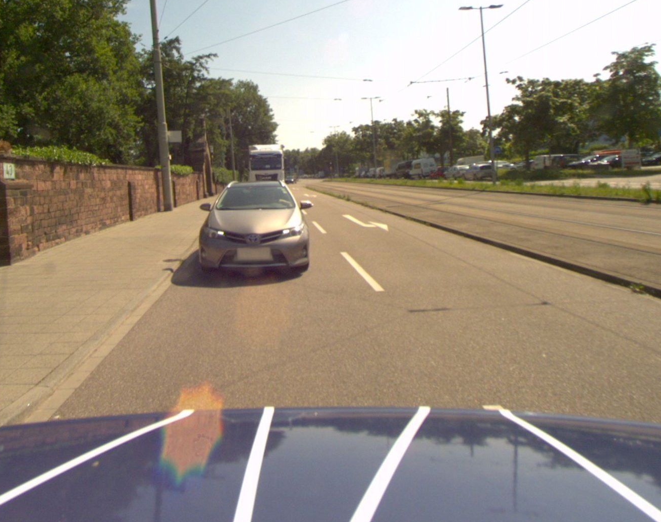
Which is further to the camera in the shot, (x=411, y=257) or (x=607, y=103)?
(x=607, y=103)

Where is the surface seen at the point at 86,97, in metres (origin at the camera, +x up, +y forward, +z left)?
(9.24, 23.68, 14.11)

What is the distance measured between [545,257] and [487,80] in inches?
779

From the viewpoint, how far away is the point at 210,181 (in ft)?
119

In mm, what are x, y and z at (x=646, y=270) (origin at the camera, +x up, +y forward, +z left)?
(-45, 7585, -4552)

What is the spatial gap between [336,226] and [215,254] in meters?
8.27

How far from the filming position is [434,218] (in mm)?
15442

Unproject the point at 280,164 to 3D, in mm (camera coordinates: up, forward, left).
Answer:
(6800, 31734, 3722)

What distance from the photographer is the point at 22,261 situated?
8.41 m

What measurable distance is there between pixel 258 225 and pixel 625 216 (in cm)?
1081

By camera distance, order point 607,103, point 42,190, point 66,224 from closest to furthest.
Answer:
point 42,190 < point 66,224 < point 607,103

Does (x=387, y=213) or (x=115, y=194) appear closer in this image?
(x=115, y=194)

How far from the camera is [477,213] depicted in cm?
1610

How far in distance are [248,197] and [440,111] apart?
5543 cm

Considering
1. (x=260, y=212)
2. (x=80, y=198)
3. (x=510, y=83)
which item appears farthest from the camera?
(x=510, y=83)

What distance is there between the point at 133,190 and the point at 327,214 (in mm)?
7614

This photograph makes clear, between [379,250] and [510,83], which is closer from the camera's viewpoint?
[379,250]

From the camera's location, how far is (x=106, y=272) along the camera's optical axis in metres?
7.96

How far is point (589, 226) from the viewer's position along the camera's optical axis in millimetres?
11996

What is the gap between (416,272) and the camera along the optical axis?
7939 mm

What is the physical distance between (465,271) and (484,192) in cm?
1846

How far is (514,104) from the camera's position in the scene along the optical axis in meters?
43.8

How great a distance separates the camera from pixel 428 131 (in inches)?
2356
